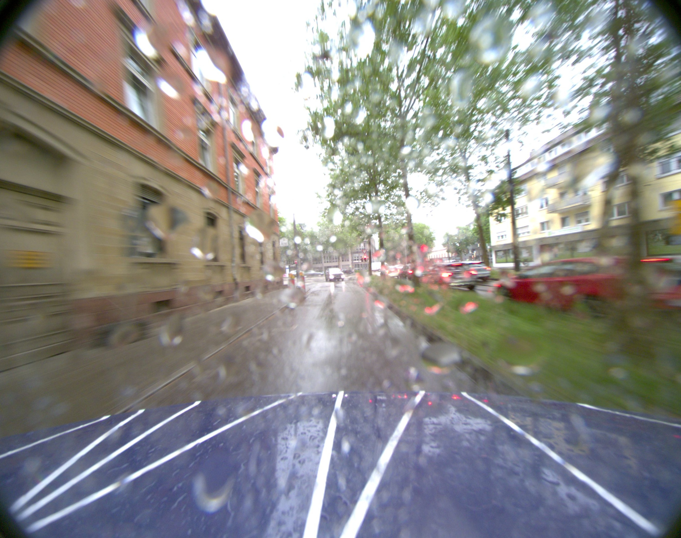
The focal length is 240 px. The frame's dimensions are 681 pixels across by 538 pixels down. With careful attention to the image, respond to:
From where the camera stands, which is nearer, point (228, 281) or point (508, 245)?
point (228, 281)

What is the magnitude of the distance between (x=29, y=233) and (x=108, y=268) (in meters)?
1.30

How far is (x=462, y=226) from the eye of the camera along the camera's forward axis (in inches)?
3068

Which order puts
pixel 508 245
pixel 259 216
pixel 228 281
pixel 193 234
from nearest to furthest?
pixel 193 234, pixel 228 281, pixel 259 216, pixel 508 245

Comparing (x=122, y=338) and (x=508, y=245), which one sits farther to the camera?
(x=508, y=245)

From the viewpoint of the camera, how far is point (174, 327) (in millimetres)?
7022

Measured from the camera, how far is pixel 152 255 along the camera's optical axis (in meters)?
7.09

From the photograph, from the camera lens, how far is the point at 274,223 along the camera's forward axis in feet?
62.8

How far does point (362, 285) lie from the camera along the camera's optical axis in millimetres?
21069

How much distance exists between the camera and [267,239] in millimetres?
17020

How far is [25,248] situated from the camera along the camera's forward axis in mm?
4079

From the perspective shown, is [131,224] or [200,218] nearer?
[131,224]

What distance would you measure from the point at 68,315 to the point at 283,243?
53.1 feet

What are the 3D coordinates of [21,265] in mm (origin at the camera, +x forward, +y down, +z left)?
(3992, -103, 5355)

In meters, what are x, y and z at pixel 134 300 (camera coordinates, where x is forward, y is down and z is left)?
(5.82, 0.69, 5.04)

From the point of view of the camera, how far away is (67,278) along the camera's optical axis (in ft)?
15.1

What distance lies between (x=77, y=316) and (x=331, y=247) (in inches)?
2910

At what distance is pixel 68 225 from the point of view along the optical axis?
462 cm

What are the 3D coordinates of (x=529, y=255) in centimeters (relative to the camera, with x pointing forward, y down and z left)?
(3158, -210, -2479)

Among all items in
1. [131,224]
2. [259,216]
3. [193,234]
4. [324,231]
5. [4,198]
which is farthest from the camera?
[324,231]

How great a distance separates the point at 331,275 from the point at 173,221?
2259 centimetres

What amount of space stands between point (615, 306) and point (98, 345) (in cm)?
823

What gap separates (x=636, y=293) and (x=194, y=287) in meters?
10.1
